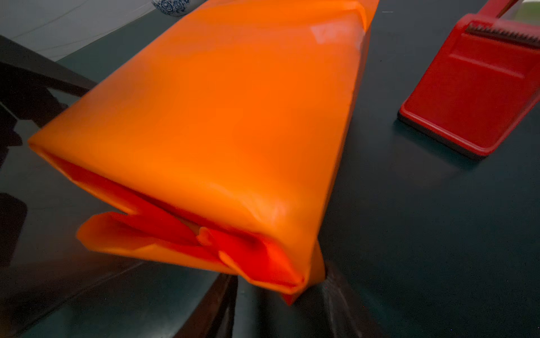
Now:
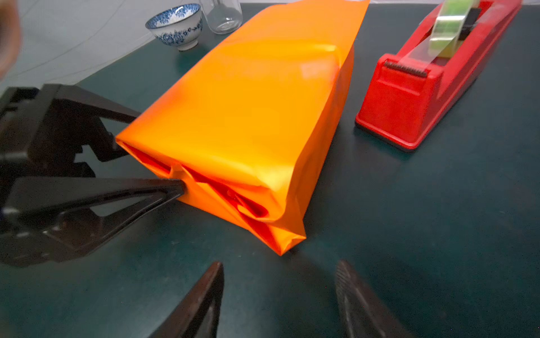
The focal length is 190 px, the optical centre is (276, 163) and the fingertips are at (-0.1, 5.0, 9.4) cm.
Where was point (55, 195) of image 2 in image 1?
out of view
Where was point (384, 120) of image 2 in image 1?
[446, 113]
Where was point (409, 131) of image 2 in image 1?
[486, 130]
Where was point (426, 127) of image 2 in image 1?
[510, 125]
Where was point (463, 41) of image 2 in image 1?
out of view
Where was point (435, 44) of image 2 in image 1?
out of view
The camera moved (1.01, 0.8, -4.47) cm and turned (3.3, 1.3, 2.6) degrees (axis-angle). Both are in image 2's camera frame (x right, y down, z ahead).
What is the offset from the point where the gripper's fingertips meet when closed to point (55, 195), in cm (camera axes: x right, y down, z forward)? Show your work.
In image 1: out of view, so can't triangulate
Depth by eye ~ 10.3 cm
Right of the camera ~ -12.1 cm
Down from the camera ~ 1.6 cm
From the fingertips = (right, down, depth) - fingertips = (-12.1, 1.6, 10.3) - (-0.1, 5.0, 9.4) = (-12.0, -3.4, 0.9) cm
Is that point where the fingertips would close? no
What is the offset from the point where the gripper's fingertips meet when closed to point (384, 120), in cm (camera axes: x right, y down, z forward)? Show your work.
In image 1: (446, 113)
Lens distortion: small
With the camera's turn undone = (446, 113) rotated by (-3.3, -1.3, -2.6) degrees = (434, 118)
Parallax in x = 434 - 384 = 50 px
Pixels from centre = 434 - 276 = 158 px
Depth = (focal length * move right - pixels from centre * move ahead) / parallax = (190 * 1.01 - 158 * (-4.47)) / 50 = (191.9 - (-706.26)) / 50 = 898.16 / 50 = 18.0 cm
Right of the camera ~ 10.2 cm
Down from the camera ~ -3.8 cm
From the fingertips = (right, down, depth) - fingertips = (10.2, -3.8, 18.0) - (-0.1, 5.0, 9.4) = (10.3, -8.8, 8.6) cm
Is that point where the fingertips would close? no
